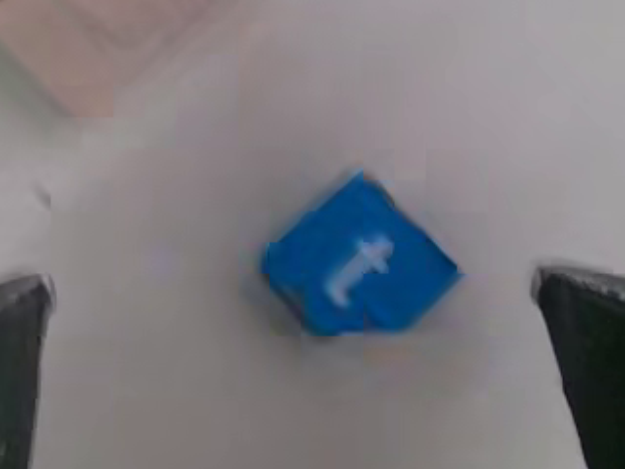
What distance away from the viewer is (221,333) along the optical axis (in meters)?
0.147

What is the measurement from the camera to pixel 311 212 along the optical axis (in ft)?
0.490

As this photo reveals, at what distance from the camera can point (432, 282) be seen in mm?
142

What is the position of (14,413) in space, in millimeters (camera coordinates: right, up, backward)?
(-32, -19, -81)

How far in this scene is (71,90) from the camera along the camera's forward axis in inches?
6.54

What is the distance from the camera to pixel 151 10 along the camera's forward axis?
6.78 inches

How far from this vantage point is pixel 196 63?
0.170 m

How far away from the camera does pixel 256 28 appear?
173mm

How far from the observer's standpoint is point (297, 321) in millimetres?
148

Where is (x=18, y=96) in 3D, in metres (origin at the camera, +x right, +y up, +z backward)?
(-0.065, 0.031, -0.166)

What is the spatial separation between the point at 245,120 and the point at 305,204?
0.077 feet

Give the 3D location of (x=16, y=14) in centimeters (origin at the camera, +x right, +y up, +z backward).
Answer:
(-6.7, 5.0, -16.9)

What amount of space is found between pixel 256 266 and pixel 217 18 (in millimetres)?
59

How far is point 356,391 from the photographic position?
14.2 centimetres

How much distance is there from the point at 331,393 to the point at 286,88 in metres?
0.067

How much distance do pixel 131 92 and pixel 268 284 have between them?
0.175 feet

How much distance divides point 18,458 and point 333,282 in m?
0.072
